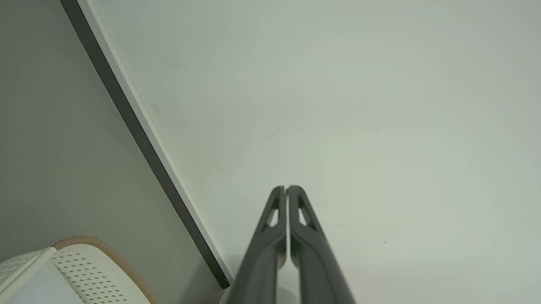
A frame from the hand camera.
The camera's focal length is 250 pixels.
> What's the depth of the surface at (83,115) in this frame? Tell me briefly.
Somewhere near 56.1 centimetres.
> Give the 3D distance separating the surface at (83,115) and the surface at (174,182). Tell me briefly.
Looks like 26.7 centimetres.
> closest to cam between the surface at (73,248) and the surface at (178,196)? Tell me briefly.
The surface at (73,248).
